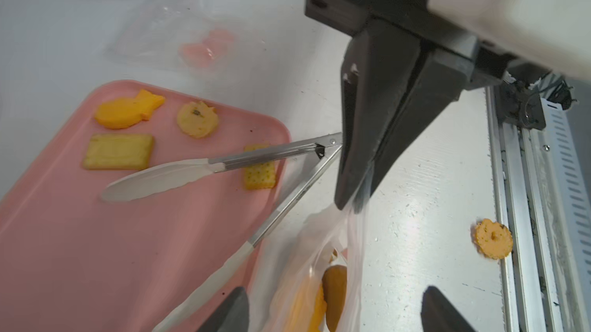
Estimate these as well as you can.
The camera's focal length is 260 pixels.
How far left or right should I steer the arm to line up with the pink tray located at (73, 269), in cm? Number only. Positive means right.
-21.4
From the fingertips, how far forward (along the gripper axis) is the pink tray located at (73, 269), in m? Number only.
0.092
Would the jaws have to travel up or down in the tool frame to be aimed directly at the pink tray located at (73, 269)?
down
